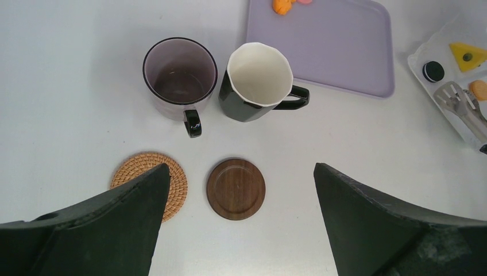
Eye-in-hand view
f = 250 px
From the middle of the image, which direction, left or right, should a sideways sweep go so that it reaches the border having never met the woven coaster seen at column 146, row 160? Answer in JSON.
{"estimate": "right"}
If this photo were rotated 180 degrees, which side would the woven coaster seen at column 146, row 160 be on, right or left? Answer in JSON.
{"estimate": "right"}
